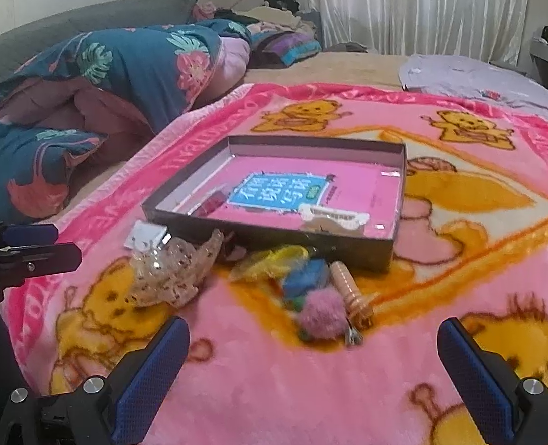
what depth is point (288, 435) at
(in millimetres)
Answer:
172
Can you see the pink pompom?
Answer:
Yes.
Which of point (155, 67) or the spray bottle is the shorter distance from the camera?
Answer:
Spray bottle not found.
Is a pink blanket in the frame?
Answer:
Yes.
